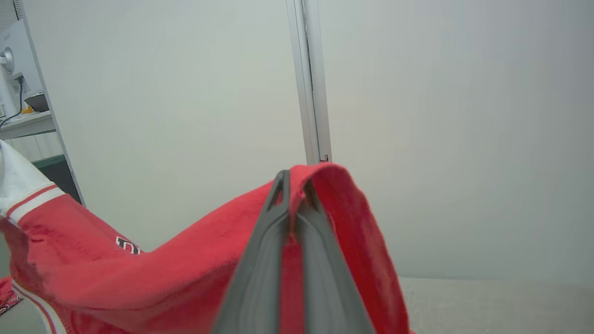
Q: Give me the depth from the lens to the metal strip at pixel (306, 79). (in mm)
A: It's about 556 mm away.
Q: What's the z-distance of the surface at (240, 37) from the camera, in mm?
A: 568 mm from the camera.
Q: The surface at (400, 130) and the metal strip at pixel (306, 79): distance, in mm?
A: Best guess: 255 mm.
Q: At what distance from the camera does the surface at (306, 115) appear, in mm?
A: About 578 mm.
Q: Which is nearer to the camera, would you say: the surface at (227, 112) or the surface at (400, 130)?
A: The surface at (400, 130) is closer.
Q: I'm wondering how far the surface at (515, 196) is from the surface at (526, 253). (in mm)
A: I get 155 mm.
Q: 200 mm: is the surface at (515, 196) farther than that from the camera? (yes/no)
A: Yes.
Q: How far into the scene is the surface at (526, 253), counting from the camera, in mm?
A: About 515 mm.
